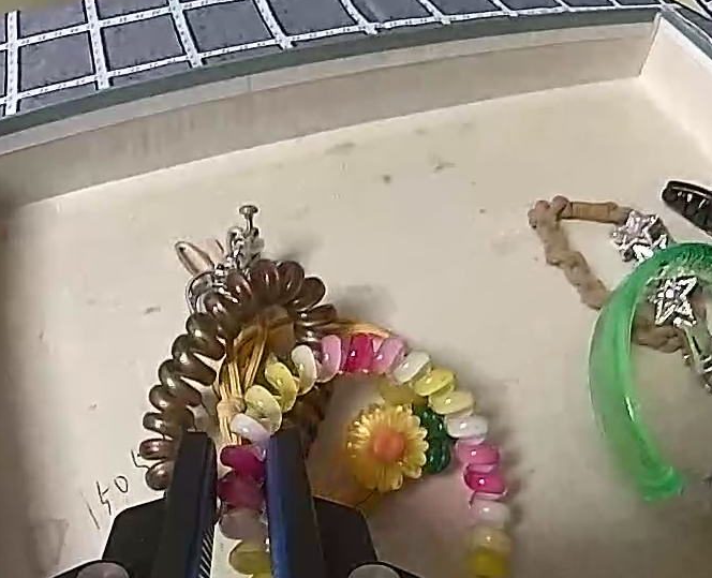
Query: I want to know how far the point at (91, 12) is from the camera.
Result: 10.9 in
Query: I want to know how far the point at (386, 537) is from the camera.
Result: 5.4 in
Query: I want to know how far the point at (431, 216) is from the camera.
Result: 7.9 in
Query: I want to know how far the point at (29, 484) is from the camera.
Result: 5.4 in
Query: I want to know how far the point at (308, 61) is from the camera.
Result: 8.0 in
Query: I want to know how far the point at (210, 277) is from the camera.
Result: 5.9 in
